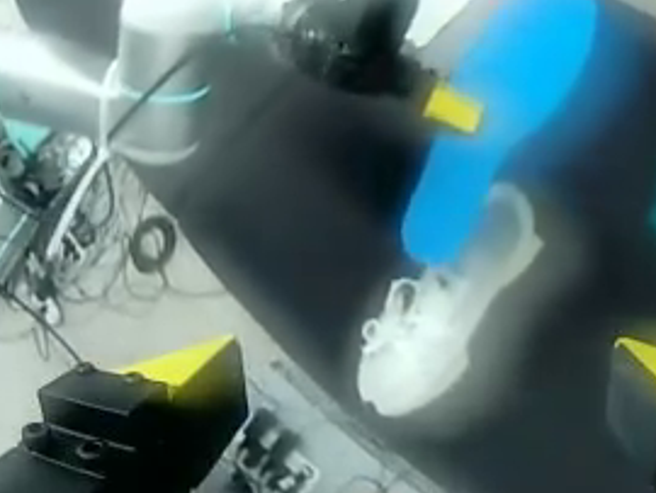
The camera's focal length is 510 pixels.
Which is farther out, point (144, 52) or point (591, 154)? point (591, 154)
distance camera point (239, 10) 47.6 centimetres
How far back is point (32, 185) relative to point (406, 428), as seen by the camera? 131.8 centimetres
Between point (307, 86) and point (292, 329), which is further from where the shot was taken? point (307, 86)
